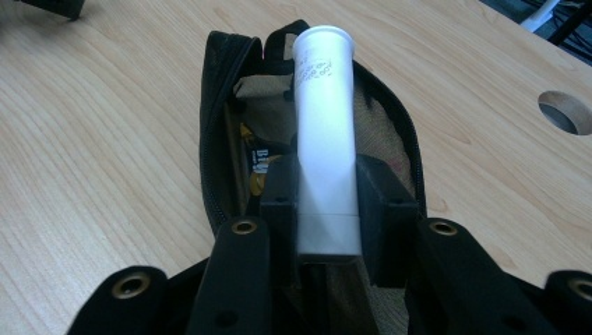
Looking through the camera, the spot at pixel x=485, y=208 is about 0.206 meters away.
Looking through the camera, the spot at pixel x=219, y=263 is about 0.060 meters away.
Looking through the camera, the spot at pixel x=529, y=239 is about 0.199 meters away.
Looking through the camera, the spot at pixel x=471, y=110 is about 0.251 meters away.
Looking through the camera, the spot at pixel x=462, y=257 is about 0.061 meters away.
